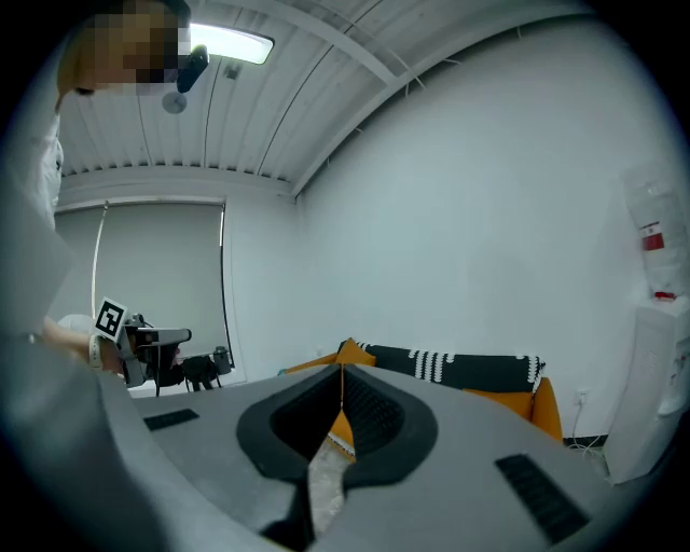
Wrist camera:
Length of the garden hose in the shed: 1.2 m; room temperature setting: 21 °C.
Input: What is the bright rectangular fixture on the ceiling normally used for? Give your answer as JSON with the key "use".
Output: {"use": "lighting the room"}
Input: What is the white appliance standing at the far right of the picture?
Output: It is a water dispenser with a large clear bottle on top.
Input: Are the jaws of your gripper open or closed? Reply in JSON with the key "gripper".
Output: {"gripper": "closed"}
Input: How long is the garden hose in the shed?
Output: 1.2 m
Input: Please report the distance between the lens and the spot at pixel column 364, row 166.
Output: 134 cm
